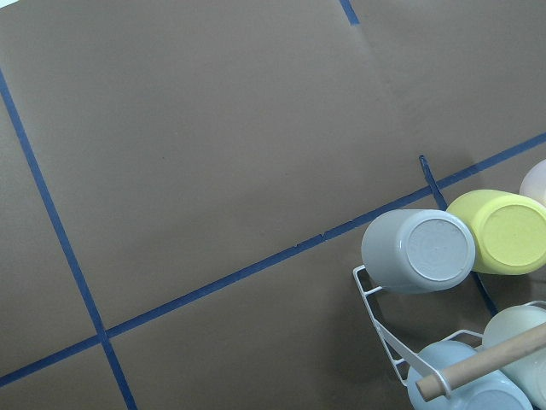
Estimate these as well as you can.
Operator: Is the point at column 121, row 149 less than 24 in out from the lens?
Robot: yes
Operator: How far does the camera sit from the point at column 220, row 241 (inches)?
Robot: 17.4 in
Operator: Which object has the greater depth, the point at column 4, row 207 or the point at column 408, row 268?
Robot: the point at column 4, row 207
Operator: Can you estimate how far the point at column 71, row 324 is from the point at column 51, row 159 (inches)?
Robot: 7.4 in
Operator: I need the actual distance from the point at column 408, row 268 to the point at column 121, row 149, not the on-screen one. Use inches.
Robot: 13.2 in
